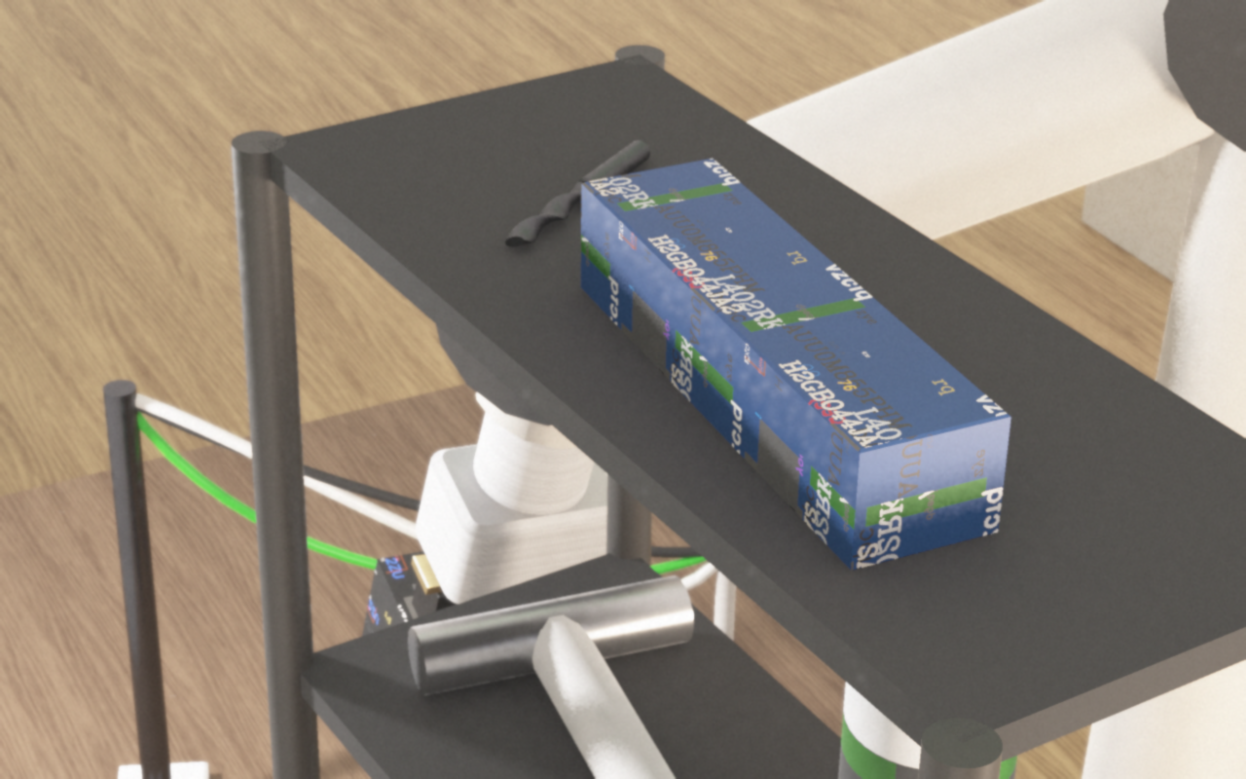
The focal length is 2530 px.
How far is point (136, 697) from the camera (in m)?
1.559
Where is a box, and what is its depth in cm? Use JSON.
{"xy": [794, 363], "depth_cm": 68.4}
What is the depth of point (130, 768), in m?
1.644
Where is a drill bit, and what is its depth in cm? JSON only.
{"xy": [570, 199], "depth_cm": 84.1}
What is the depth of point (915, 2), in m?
5.037
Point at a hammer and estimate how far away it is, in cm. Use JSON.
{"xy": [567, 662], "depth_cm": 96.5}
